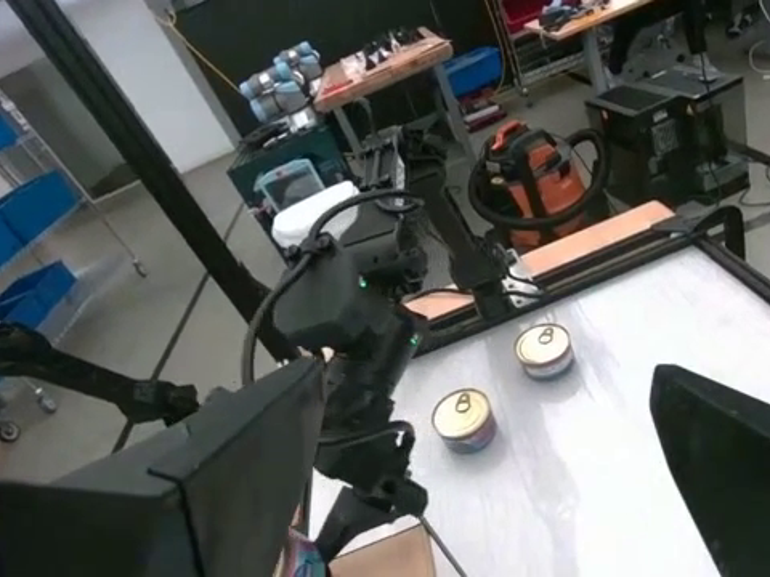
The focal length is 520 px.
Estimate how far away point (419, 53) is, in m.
2.719
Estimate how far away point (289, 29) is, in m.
4.328
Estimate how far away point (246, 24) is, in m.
4.344
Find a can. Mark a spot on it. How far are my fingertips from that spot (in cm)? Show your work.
Where the fingertips would meet: pixel (495, 380), depth ≈ 10.9 cm
Can: pixel (462, 415), depth ≈ 72.4 cm
Ahead = object depth - fingertip depth = 72.4 - 10.9 = 61.5 cm
Right of the fingertips ≈ 1.3 cm
Down from the fingertips ≈ 15.5 cm
Total distance = √(ahead² + right² + down²) = √(61.5² + 1.3² + 15.5²) = 63.4 cm
